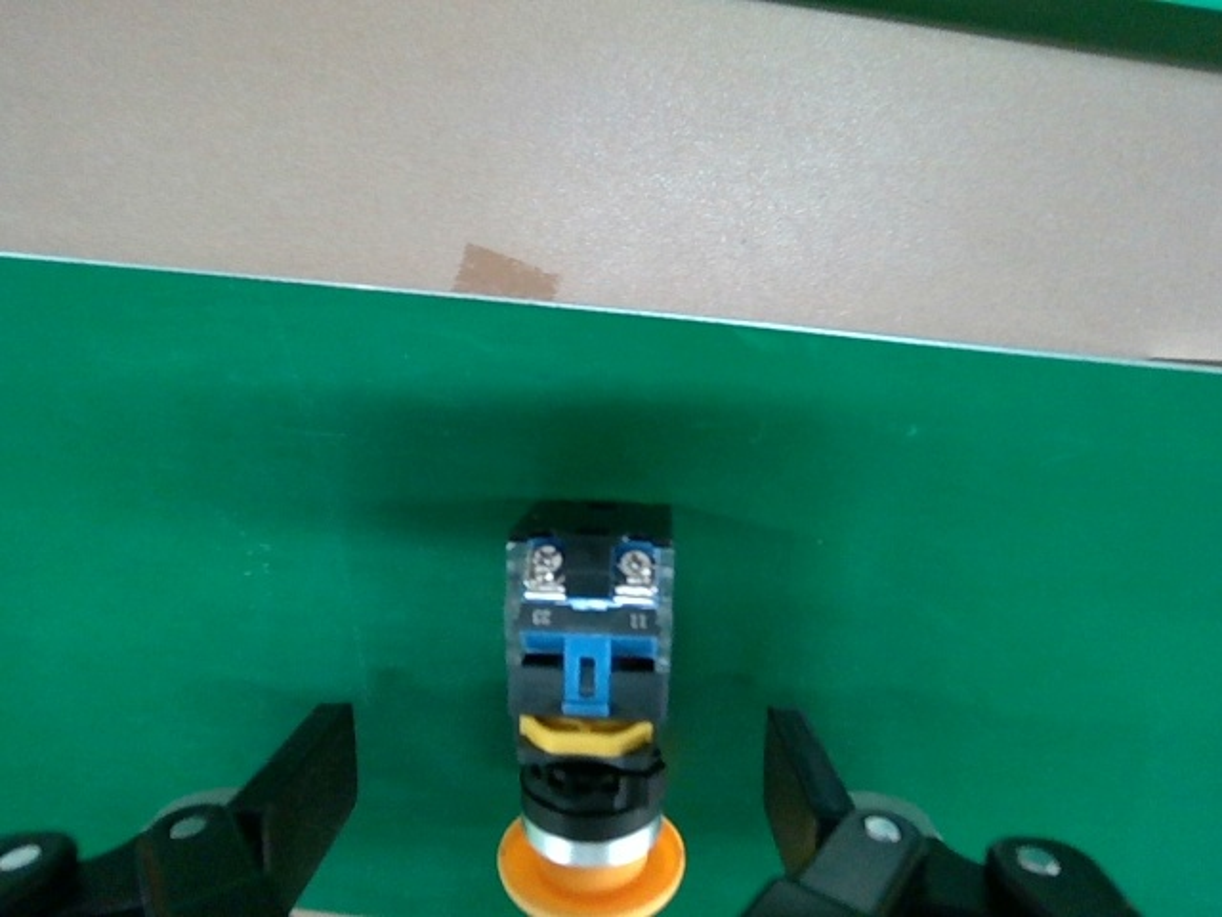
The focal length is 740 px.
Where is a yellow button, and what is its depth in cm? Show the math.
Pixel: (587, 734)
Endpoints: (519, 735), (652, 741)
Size in the image = sqrt((652 - 519)**2 + (741 - 735)**2) = 133 px
True size ~ 2.5 cm
Distance from the camera = focal length * true size / size in the image = 740 * 2.5 / 133 = 13.9 cm
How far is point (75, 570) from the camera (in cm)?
16.4
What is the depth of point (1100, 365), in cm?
14.7
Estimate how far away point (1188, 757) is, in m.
0.161
